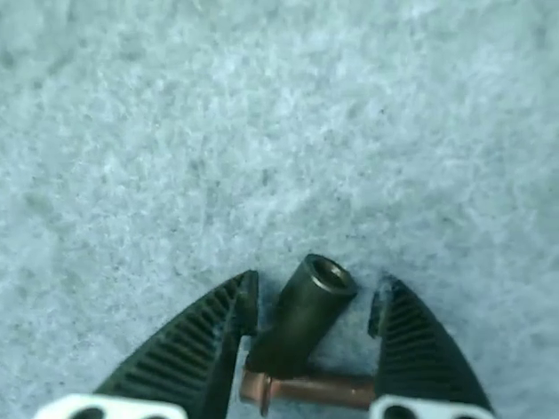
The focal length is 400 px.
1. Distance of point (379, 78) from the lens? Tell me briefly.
Depth: 10.2 cm.
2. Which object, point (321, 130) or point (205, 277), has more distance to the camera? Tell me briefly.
My answer is point (205, 277).
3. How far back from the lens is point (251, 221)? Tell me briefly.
That's 12.1 cm.
